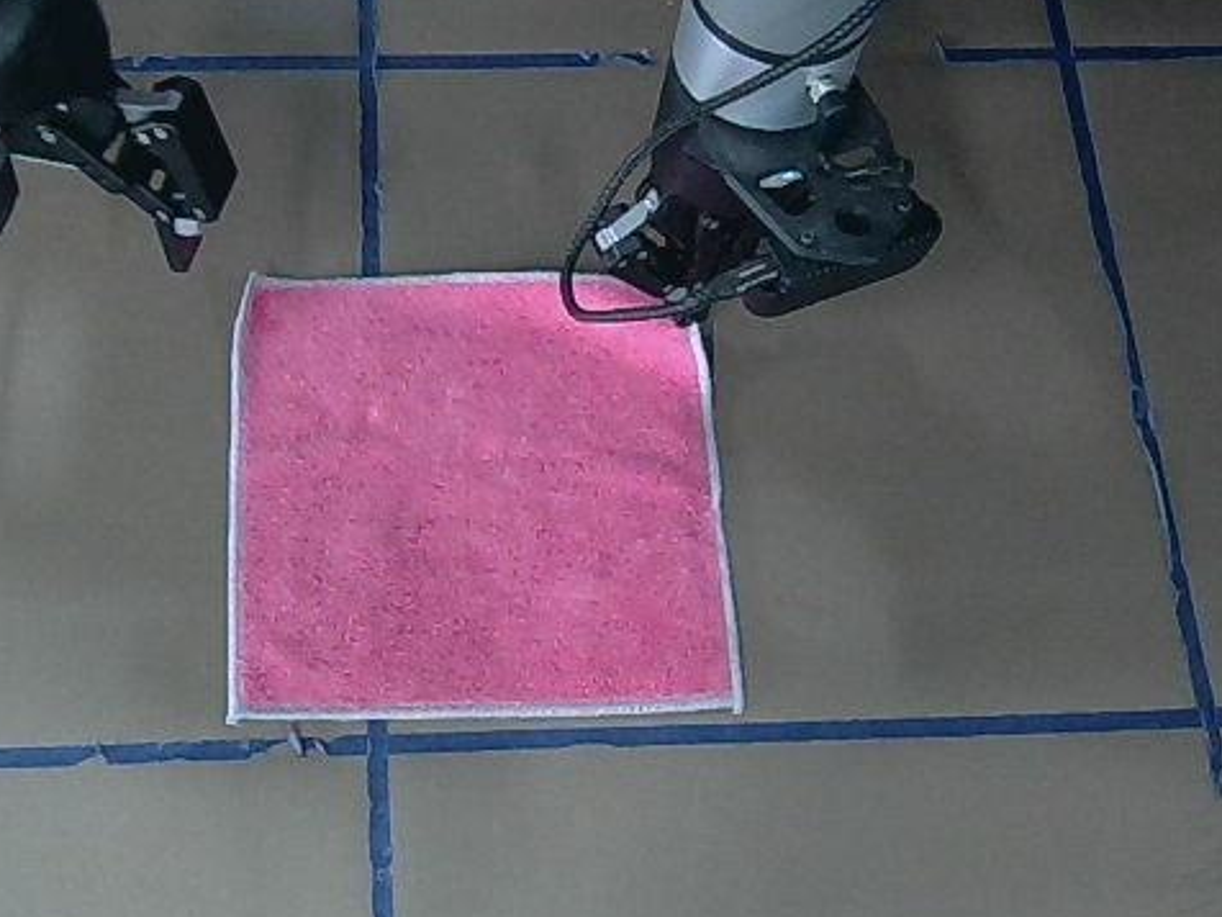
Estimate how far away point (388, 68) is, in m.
0.997
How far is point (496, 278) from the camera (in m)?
0.929
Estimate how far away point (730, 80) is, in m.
0.703
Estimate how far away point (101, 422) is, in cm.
89.1
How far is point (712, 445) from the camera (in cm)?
90.8
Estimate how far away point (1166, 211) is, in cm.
97.8
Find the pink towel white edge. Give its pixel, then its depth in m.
(458, 497), 0.885 m
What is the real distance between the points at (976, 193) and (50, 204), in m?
0.506
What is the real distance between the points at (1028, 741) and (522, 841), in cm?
24.9
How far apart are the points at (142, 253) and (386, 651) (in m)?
0.260
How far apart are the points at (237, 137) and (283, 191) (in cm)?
4.4
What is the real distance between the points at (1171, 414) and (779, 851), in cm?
32.4
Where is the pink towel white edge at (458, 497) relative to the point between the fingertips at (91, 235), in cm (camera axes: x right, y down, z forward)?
16.4, 11.7, 8.2
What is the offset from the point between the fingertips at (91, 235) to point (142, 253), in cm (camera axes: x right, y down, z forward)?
-0.4, -1.4, 13.7
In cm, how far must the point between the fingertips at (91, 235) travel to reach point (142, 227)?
14.9
